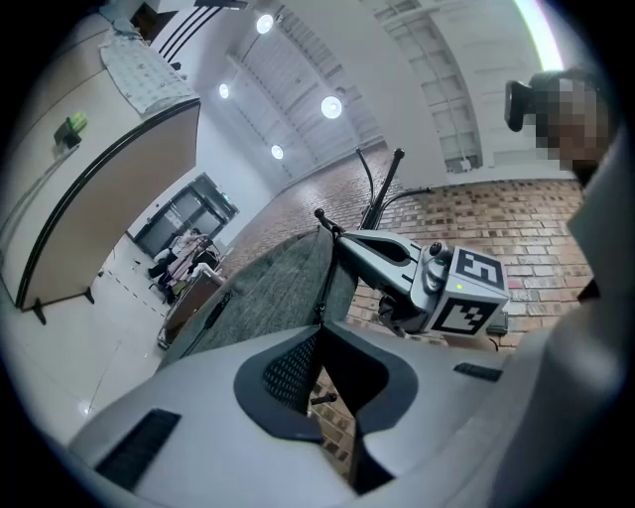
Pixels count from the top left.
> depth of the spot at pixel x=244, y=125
390.3 centimetres
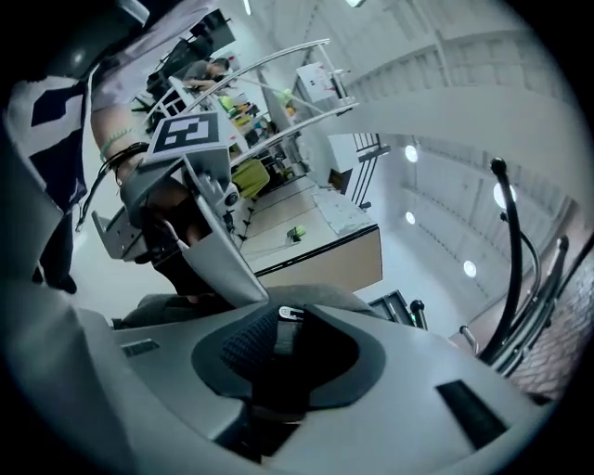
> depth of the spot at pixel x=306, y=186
292.7 centimetres
